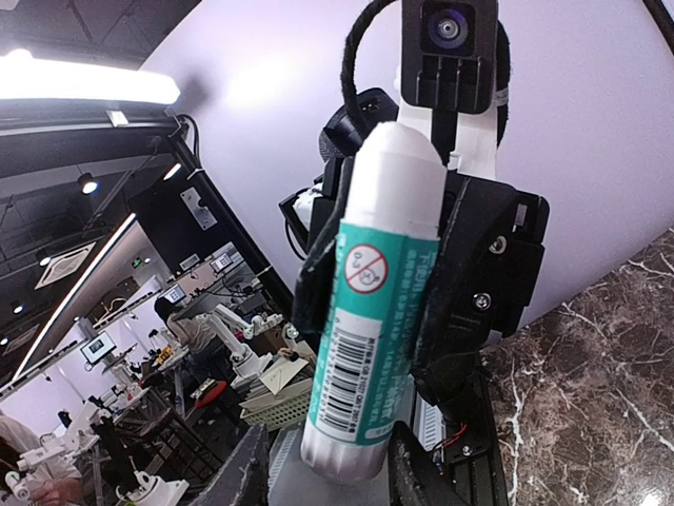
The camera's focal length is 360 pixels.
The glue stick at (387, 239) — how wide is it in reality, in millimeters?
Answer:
approx. 19 millimeters
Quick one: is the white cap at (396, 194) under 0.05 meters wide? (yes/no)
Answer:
yes
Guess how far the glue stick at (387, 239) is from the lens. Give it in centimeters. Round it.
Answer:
approx. 7 centimeters
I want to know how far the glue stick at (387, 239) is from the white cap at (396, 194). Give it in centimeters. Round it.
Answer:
approx. 1 centimeter
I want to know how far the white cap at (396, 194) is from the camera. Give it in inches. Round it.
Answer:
approx. 3 inches
